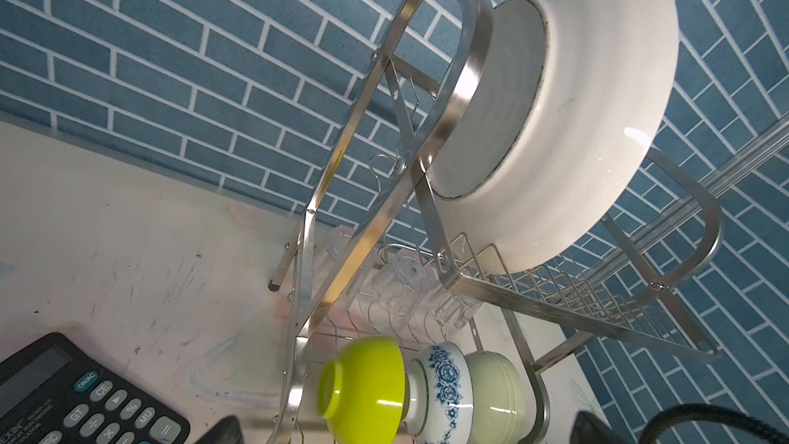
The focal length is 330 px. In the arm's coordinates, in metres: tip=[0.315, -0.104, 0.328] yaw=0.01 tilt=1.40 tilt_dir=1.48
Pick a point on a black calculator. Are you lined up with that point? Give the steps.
Black calculator: pixel (56, 433)
Where the gripper would land if it went straight down: below the image
Gap right in the image ≈ -0.134 m
Gap up in the image ≈ 0.077 m
Image right, in the arm's axes = (cos(yaw), sin(yaw)) = (cos(0.01), sin(0.01)) = (1.000, 0.010)
Image up, in the arm's axes = (-sin(yaw), cos(yaw)) = (-0.010, 1.000)
Move = gap right × image right + gap up × image up = -0.134 × (1.000, 0.010) + 0.077 × (-0.010, 1.000) = (-0.135, 0.076) m
Target = tip + move = (0.315, -0.104) + (-0.135, 0.076) = (0.180, -0.028) m
Length of the move = √((-0.135)² + 0.076²) = 0.155 m
Lined up (within 0.02 m)? 0.155 ≥ 0.02, so no
